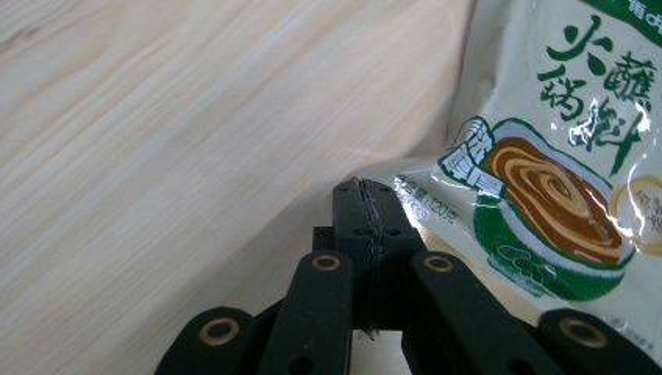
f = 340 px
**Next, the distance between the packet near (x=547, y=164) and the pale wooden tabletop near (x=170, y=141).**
13.7 cm

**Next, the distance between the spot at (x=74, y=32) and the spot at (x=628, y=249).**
21.6 cm

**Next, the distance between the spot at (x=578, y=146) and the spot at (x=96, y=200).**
17.3 cm

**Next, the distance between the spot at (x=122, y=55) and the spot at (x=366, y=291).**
11.9 cm

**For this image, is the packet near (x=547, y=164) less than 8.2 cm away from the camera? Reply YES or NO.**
NO

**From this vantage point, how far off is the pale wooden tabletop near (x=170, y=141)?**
11.8 cm

